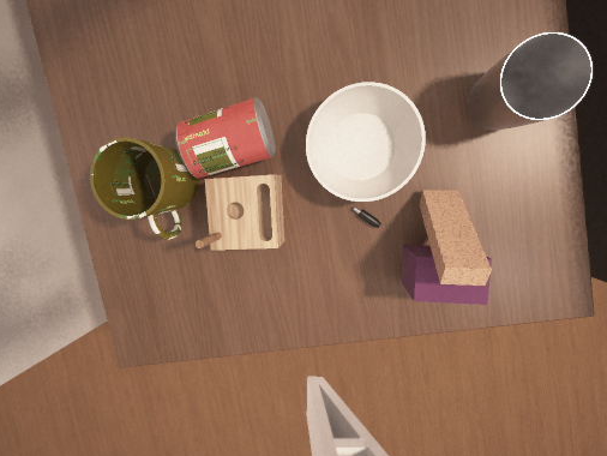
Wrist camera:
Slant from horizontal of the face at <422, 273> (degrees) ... 1°
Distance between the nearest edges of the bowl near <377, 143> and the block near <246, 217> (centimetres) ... 4.3 cm
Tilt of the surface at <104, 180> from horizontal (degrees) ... 89°
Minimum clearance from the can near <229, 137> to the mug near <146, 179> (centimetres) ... 0.5 cm
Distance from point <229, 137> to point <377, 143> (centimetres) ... 18.7 cm
